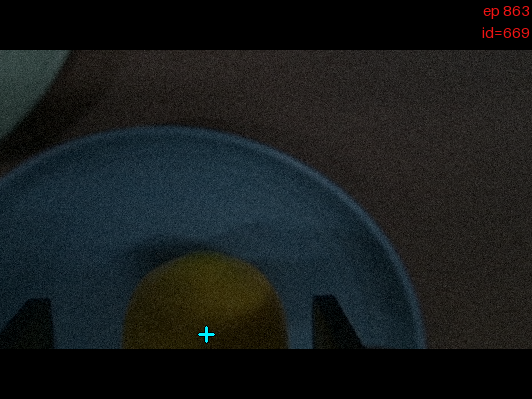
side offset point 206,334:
Right: 0.8 centimetres
